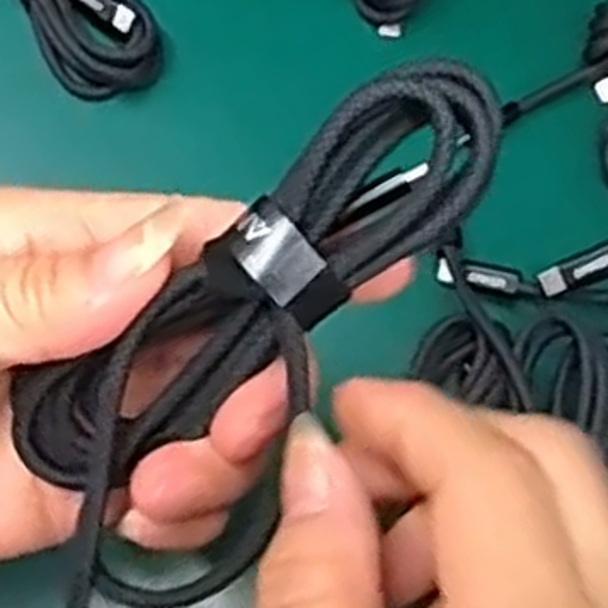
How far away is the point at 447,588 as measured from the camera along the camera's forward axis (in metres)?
0.190

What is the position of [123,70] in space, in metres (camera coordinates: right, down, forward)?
(-0.059, -0.076, 0.381)

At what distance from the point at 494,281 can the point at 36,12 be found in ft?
0.570

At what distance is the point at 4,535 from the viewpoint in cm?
25.1

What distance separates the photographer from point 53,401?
23.5 centimetres

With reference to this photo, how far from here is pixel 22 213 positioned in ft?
0.768

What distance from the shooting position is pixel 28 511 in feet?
0.824

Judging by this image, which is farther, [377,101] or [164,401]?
[164,401]

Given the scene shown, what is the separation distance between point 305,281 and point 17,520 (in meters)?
0.084

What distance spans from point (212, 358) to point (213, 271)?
0.019 m

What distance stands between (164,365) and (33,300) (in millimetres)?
32

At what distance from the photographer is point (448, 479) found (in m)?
0.198

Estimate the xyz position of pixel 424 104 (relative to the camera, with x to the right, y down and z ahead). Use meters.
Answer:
(0.022, -0.036, 0.209)

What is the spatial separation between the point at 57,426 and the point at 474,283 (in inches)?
6.62

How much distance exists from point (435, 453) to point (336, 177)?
0.177 ft

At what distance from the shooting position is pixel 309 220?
0.219 metres

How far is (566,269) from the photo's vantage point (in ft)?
1.138

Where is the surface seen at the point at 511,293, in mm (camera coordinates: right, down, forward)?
(64, -3, 363)

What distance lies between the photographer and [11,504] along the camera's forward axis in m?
0.249
